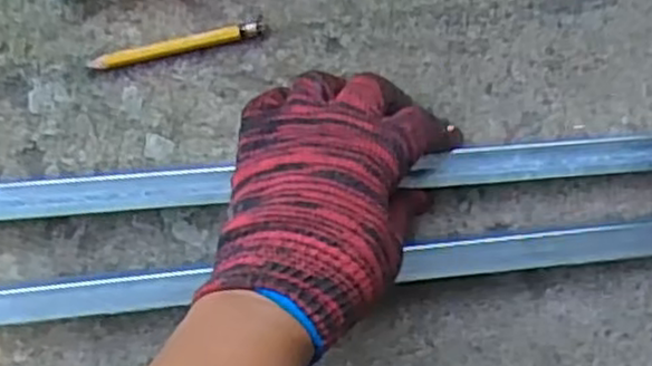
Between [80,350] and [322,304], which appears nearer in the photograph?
[322,304]

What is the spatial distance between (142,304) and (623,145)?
0.277 metres

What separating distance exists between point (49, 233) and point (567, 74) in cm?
30.6

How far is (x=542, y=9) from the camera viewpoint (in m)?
0.450

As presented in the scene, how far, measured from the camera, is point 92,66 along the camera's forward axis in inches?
17.19

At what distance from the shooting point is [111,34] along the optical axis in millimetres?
438

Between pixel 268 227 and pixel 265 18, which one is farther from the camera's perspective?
pixel 265 18

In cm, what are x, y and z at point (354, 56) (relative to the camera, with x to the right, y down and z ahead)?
(1.6, -7.0, 44.8)

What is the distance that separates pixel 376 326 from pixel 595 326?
12.9cm

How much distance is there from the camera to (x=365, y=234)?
375 mm

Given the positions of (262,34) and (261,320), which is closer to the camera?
(261,320)

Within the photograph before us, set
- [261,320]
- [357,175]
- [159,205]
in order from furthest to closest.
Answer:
1. [159,205]
2. [357,175]
3. [261,320]

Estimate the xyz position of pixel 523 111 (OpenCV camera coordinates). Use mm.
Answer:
(111, -41, 457)

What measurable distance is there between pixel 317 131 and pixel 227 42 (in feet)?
0.277

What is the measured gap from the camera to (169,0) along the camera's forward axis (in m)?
0.438

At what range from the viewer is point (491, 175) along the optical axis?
0.440 meters

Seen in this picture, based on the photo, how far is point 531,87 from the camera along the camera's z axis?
0.456m

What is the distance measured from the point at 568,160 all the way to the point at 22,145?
30.0cm

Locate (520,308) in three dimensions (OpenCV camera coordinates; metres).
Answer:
(0.114, 0.073, 0.471)

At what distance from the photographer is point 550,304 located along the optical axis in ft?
1.549

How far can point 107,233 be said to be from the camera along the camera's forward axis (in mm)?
455

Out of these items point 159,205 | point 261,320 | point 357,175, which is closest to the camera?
point 261,320
